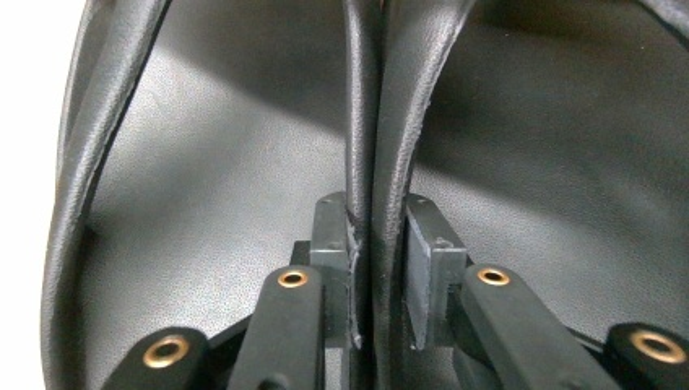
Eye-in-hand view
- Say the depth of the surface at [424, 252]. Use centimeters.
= 7.6
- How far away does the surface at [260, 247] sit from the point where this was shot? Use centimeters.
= 13.3
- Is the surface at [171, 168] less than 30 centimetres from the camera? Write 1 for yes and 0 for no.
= 1
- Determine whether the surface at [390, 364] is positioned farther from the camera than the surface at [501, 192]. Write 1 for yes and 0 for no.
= 0
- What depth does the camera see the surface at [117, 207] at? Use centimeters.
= 14.0
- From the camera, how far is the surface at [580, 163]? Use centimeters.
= 12.4
